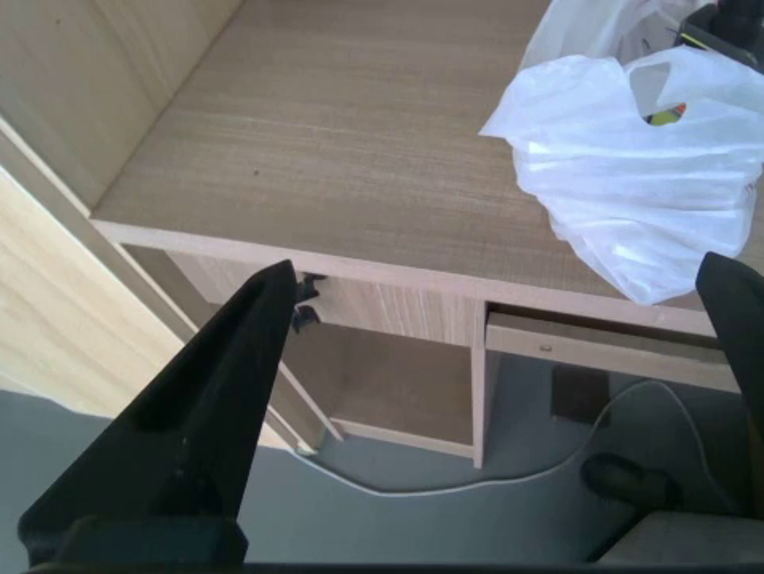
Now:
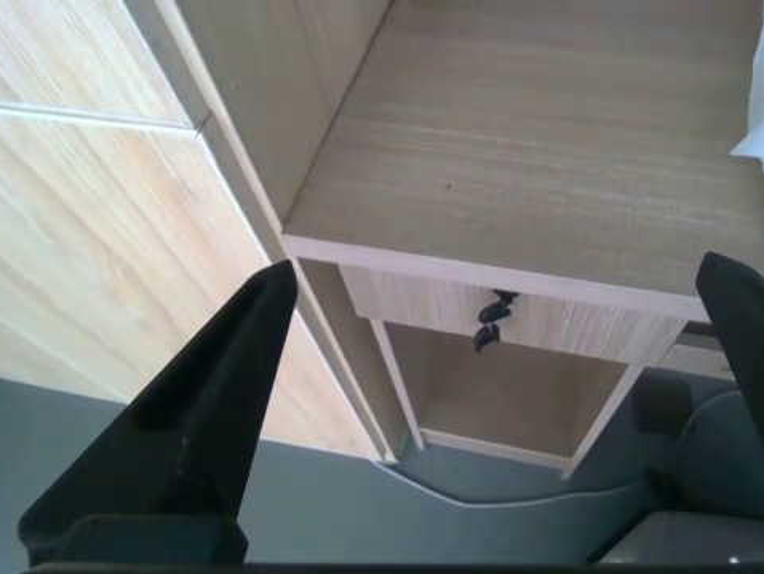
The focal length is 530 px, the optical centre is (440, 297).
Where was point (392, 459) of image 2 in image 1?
[308, 450]
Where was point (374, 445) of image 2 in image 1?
[280, 435]
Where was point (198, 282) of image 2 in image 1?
[34, 267]
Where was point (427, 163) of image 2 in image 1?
[242, 151]
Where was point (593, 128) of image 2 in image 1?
[408, 116]
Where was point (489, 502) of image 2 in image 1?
[403, 491]
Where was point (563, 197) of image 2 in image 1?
[361, 181]
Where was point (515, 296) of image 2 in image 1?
[322, 278]
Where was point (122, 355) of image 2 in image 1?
[8, 345]
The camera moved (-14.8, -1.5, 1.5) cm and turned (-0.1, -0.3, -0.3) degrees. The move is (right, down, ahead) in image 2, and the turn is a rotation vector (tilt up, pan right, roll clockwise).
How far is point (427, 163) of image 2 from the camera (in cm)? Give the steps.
Same point in image 1: (242, 151)
Lens distortion: small
With the camera's turn undone = (242, 151) rotated by (0.1, 0.3, 0.3) degrees = (246, 149)
Parallax in x = 246 - 427 = -181 px
Pixels from centre = 246 - 440 = -194 px
Depth = (focal length · move right - pixels from centre · move ahead) / parallax = (530 · (-14.8) - (-194) · 1.5) / (-181) = (-7844 - (-291)) / (-181) = -7553 / (-181) = 41.7 cm
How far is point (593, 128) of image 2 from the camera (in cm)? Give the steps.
Same point in image 1: (408, 116)
Lens distortion: small
With the camera's turn undone = (408, 116) rotated by (0.1, 0.3, 0.3) degrees = (412, 115)
Parallax in x = 412 - 593 = -181 px
Pixels from centre = 412 - 440 = -28 px
Depth = (focal length · move right - pixels from centre · move ahead) / parallax = (530 · (-14.8) - (-28) · 1.5) / (-181) = (-7844 - (-42)) / (-181) = -7802 / (-181) = 43.1 cm
